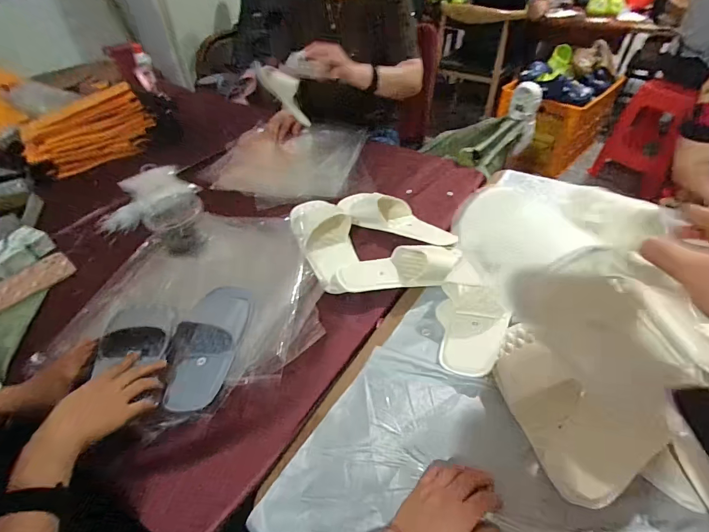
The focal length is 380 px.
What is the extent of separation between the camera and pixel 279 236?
0.82 m

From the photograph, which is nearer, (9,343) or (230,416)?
(230,416)

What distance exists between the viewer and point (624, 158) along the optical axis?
202.7 cm

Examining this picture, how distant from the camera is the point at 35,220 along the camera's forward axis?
86.9 centimetres

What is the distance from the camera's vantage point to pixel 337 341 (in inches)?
24.83

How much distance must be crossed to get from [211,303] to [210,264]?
0.12m

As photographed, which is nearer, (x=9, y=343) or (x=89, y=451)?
(x=89, y=451)

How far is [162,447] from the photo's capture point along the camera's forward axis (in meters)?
0.52

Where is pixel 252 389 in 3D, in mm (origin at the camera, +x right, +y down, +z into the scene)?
(-149, 182, 560)

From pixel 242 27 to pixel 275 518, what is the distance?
244.0 centimetres

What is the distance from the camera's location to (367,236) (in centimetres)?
82.1

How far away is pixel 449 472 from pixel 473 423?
0.09m

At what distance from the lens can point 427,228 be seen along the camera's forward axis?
84.1 cm

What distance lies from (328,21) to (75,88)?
990mm

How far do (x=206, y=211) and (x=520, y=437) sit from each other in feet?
2.35

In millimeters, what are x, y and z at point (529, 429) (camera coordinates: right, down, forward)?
(233, 217, 507)

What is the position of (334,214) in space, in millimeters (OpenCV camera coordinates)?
(-43, -110, 821)

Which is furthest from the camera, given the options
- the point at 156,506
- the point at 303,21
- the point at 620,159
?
the point at 620,159

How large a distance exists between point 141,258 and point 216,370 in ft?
1.13

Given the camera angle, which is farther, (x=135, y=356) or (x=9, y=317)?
(x=9, y=317)

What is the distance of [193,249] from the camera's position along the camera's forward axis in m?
0.79

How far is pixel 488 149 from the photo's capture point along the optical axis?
44.32 inches

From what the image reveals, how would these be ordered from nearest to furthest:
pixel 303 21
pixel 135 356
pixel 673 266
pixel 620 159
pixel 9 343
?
pixel 673 266 → pixel 135 356 → pixel 9 343 → pixel 303 21 → pixel 620 159
